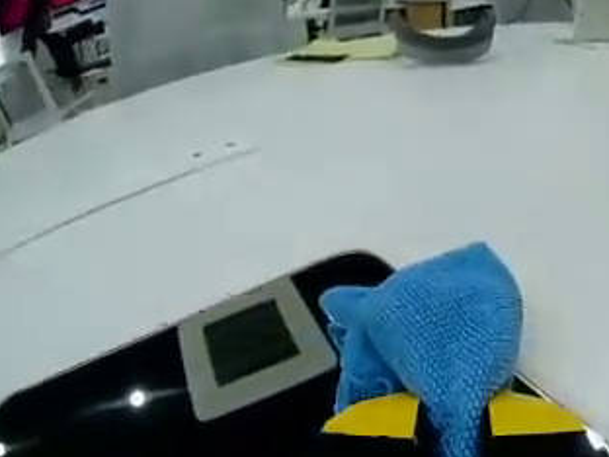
(1) Looking at this photo, what's the depth of the surface at [377, 28]?
Solution: 297.4 cm
(2) Looking at this photo, what's the depth of the surface at [334, 26]?
Solution: 276.9 cm
(3) Looking at this photo, what's the depth of the surface at [260, 14]?
Solution: 94.4 cm
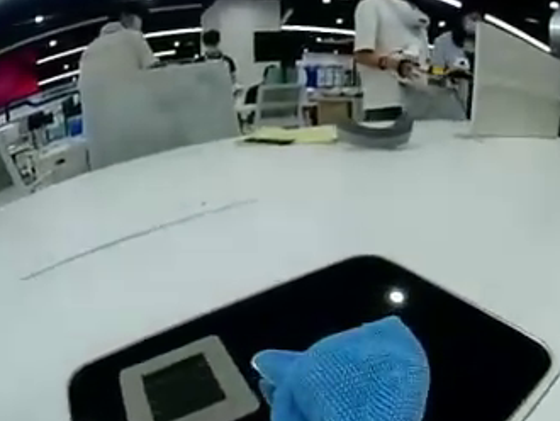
(4) Looking at this photo, what's the depth of the surface at [487, 134]?
Solution: 96.0 cm
(5) Looking at this photo, what's the depth of the surface at [314, 398]?
Solution: 10.9 cm
(6) Looking at this photo, what's the depth of the surface at [224, 291]?
Solution: 24.5 cm
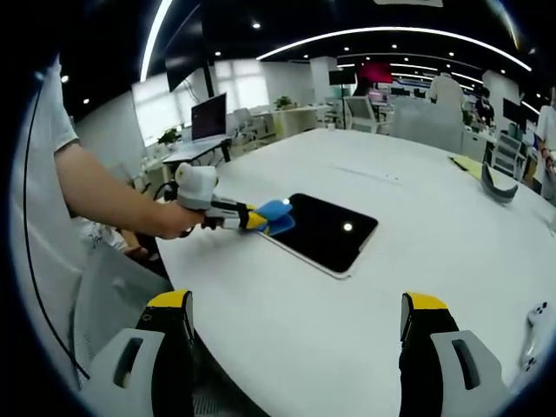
(7) Looking at this photo, what's the depth of the surface at [380, 152]?
Solution: 68.5 cm
(8) Looking at this photo, what's the depth of the surface at [393, 287]?
Solution: 22.5 cm
(9) Looking at this photo, what's the depth of the surface at [234, 76]?
Solution: 373.9 cm
